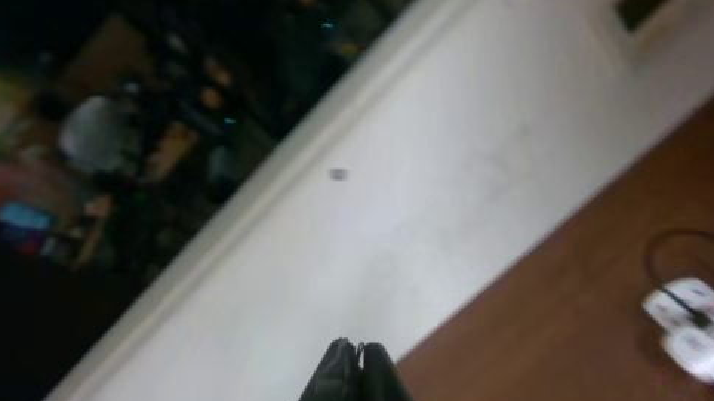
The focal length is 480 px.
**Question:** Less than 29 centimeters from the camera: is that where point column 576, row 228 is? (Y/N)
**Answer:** N

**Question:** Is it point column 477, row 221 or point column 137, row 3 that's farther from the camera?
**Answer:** point column 137, row 3

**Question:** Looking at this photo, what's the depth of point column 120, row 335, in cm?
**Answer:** 66.9 centimeters

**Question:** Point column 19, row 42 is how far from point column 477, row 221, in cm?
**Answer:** 191.3 centimeters

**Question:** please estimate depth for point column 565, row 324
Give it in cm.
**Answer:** 64.1 centimeters

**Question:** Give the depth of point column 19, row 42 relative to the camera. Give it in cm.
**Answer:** 178.7 centimeters

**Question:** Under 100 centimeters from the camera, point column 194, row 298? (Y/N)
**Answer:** Y

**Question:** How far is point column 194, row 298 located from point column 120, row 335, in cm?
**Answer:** 13.0 centimeters

